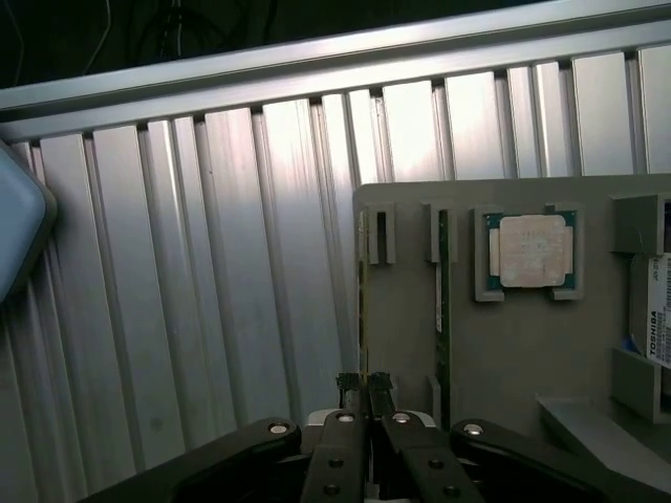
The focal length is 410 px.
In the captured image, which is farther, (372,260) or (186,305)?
(186,305)

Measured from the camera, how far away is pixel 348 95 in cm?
27.1

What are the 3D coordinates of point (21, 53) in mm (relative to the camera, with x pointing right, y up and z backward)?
(-893, 579, -1167)

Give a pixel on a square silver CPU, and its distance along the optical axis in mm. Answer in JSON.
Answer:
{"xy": [534, 253], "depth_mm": 244}

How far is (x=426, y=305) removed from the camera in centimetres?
26.4

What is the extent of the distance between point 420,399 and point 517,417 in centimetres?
6.4

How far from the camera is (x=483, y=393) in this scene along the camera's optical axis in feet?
0.873

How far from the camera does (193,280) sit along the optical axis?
0.937 feet

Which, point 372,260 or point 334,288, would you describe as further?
point 334,288

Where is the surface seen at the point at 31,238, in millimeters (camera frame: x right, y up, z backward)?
(-192, 12, -259)

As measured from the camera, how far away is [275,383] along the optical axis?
0.285 metres

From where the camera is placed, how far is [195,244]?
28.4 centimetres

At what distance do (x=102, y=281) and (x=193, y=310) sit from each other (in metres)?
0.069

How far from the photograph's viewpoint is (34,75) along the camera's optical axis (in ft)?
3.817

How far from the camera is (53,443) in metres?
0.301

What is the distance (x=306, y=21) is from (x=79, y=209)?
39.04 inches

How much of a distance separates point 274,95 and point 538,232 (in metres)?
0.188
